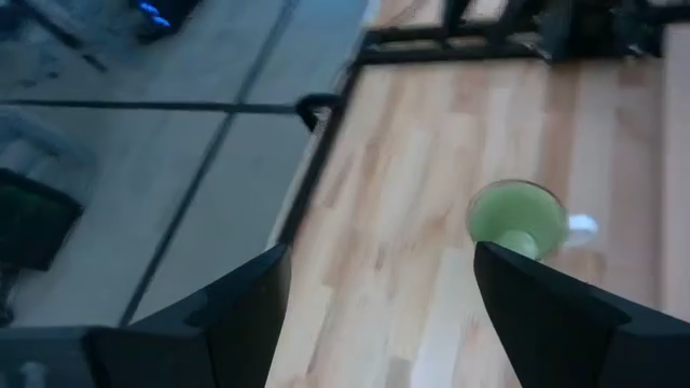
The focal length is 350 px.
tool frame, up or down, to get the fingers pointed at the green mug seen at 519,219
Down

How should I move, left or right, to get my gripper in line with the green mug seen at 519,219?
Right

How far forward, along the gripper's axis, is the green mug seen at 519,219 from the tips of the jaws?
22 centimeters

